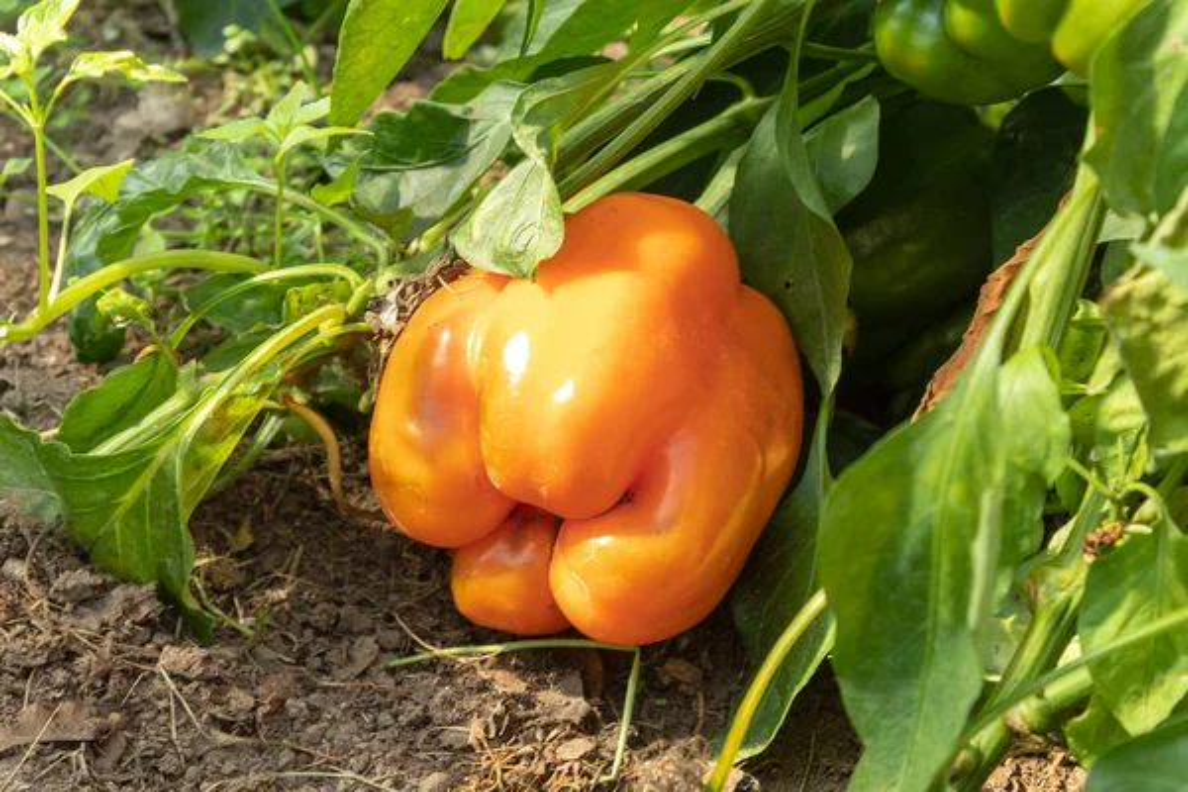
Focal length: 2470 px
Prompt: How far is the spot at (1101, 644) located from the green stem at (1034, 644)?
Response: 2.3 cm

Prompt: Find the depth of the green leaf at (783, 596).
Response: 52.3 cm

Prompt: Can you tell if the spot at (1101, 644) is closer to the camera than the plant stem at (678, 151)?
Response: yes

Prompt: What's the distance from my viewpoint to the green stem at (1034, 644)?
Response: 46.6 cm

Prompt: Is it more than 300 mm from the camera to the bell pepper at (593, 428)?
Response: yes

